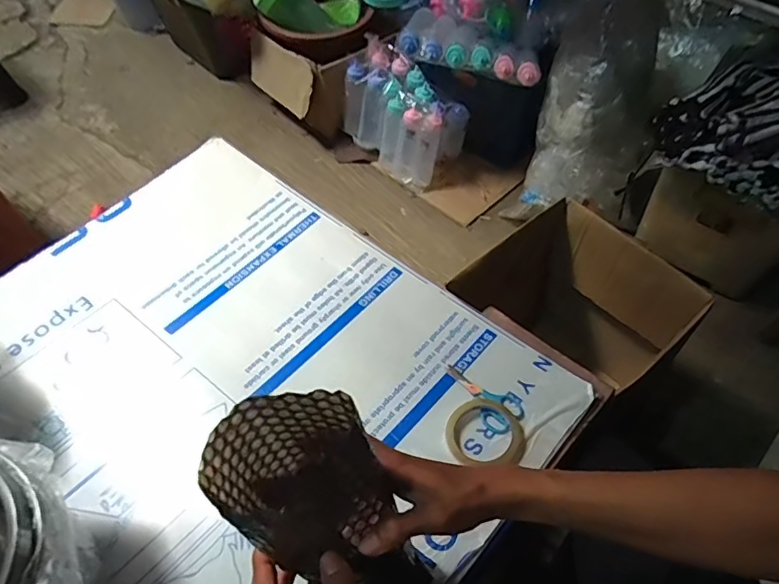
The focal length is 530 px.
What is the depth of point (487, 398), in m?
0.716
